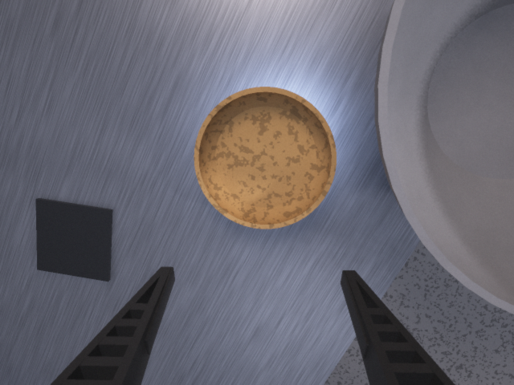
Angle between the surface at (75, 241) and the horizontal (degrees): 0
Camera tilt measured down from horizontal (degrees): 77
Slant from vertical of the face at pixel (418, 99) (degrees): 42
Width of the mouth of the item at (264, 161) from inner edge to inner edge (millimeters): 66
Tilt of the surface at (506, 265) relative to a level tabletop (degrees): 65
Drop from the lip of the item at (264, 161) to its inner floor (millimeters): 11
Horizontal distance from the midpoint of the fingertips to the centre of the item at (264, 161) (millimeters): 43
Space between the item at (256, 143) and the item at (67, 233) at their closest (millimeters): 60
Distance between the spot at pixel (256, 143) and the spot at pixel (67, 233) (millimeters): 126
